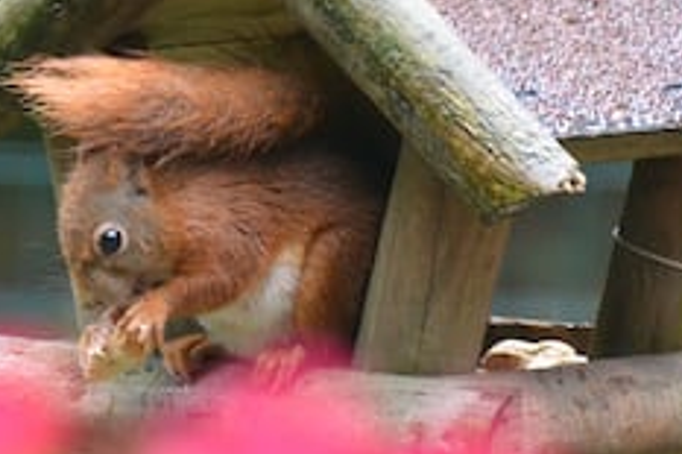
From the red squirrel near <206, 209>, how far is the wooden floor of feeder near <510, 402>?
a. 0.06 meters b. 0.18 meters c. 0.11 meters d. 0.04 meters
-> b.
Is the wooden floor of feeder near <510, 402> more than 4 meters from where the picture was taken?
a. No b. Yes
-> a.
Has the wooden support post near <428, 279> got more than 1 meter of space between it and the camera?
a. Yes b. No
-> a.
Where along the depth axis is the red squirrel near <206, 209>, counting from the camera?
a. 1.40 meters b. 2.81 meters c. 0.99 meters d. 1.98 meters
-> d.
